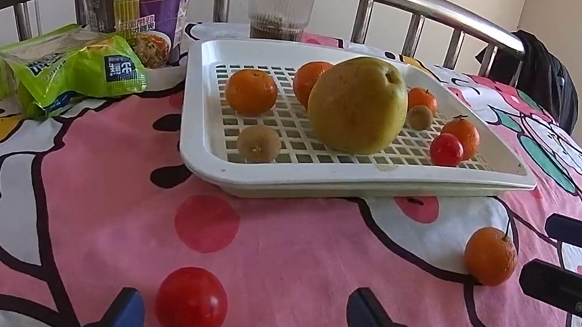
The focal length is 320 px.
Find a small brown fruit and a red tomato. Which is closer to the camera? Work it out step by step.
Small brown fruit: pixel (259, 143), depth ~ 19.1 cm
Red tomato: pixel (190, 304), depth ~ 12.0 cm
Depths: 12.0 < 19.1
Closer to the camera: red tomato
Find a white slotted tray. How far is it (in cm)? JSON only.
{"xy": [305, 169], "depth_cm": 16.5}
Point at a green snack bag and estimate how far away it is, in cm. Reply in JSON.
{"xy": [52, 70], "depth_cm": 21.1}
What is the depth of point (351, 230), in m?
0.188
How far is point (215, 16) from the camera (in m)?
0.527
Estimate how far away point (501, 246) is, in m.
0.149
